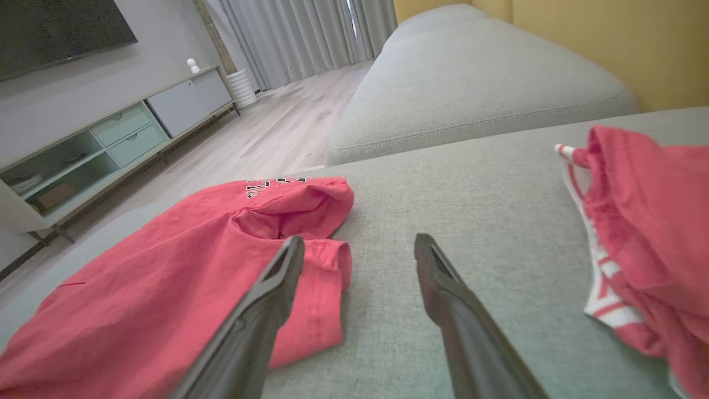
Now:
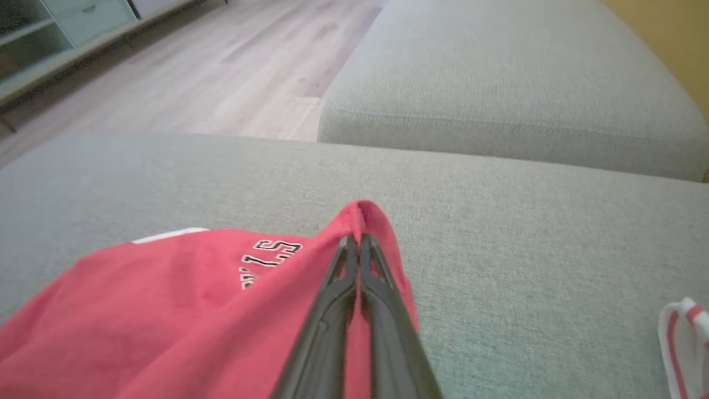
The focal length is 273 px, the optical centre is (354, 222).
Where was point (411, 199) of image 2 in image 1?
[390, 170]
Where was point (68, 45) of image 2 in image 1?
[116, 167]
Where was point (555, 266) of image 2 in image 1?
[492, 175]
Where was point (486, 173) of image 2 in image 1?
[442, 146]
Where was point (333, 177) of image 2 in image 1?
[335, 174]
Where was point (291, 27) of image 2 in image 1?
[293, 121]
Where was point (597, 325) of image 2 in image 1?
[523, 193]
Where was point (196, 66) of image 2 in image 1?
[221, 164]
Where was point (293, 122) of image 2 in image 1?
hidden
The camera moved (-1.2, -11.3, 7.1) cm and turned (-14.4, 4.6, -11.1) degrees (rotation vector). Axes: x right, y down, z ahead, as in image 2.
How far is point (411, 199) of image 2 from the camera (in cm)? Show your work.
Same point in image 1: (390, 170)
Lens distortion: small
Without the rotation = (390, 170) rotated by (14.4, -4.6, 11.1) degrees = (387, 102)
Parallax in y = 102 - 199 = -97 px
Pixels from centre = 102 - 222 = -120 px
Depth = (focal length * move down - pixels from centre * move ahead) / parallax = (273 * (-11.3) - (-120) * 7.1) / (-97) = (-3084.9 - (-852)) / (-97) = -2232.9 / (-97) = 23.0 cm
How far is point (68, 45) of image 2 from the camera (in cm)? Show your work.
Same point in image 1: (116, 167)
Lens distortion: too large to triangulate
Depth: about 135.6 cm
